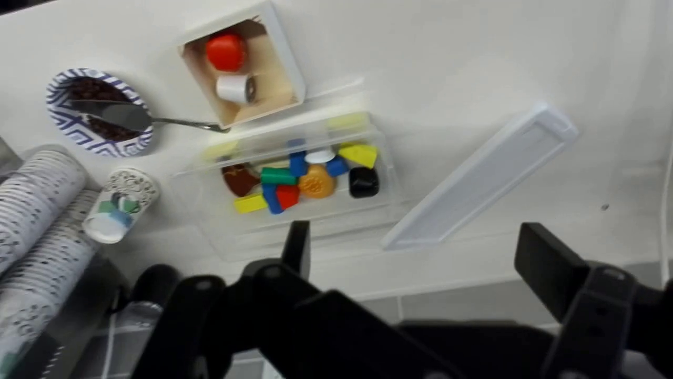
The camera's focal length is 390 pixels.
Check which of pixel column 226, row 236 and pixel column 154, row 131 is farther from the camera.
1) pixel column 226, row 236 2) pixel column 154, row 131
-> 1
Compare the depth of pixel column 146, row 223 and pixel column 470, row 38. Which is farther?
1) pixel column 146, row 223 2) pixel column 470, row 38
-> 1
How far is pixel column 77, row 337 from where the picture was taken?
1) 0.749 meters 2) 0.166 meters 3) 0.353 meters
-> 1
